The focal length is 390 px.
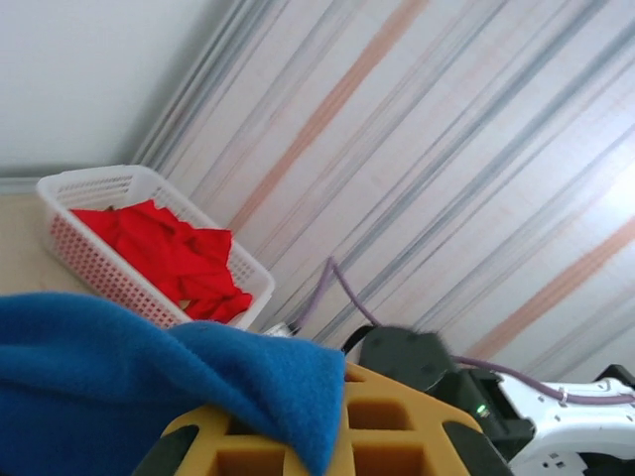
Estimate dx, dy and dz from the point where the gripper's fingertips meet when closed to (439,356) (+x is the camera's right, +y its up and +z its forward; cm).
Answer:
(8.6, -4.9, 17.2)

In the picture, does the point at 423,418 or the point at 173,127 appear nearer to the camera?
the point at 423,418

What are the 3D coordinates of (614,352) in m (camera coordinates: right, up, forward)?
(0.520, -0.202, 0.660)

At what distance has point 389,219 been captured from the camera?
73.9 centimetres

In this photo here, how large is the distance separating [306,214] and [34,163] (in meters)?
0.532

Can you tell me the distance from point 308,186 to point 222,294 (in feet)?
0.887

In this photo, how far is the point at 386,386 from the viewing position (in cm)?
7.6

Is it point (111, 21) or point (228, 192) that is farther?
point (228, 192)

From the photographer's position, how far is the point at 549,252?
26.21 inches

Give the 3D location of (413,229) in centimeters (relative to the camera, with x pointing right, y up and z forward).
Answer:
(18.8, 1.1, 72.9)

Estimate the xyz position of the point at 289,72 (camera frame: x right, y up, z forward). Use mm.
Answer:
(-47, 317, 751)

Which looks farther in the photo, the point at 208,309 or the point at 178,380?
the point at 208,309

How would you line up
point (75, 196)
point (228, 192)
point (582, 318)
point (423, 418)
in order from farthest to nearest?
point (228, 192)
point (582, 318)
point (75, 196)
point (423, 418)

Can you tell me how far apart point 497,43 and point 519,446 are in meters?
0.614

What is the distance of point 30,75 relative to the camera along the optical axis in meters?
0.602

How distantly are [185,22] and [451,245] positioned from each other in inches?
26.59

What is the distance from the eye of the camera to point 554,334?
0.684m

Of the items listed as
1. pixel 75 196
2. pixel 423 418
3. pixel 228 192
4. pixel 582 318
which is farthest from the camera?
pixel 228 192

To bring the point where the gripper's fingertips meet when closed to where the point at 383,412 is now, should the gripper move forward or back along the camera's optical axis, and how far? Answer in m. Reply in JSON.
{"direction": "back", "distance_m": 0.022}

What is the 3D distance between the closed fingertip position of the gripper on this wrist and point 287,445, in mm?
36

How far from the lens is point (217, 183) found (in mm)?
832

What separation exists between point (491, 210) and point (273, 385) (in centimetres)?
70.1

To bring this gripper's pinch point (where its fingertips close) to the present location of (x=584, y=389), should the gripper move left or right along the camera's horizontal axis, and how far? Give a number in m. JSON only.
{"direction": "right", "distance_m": 0.269}

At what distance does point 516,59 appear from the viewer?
63.8 centimetres

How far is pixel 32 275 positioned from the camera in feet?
1.734

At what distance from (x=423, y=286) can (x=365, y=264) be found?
117 millimetres

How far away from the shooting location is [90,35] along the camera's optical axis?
2.061ft
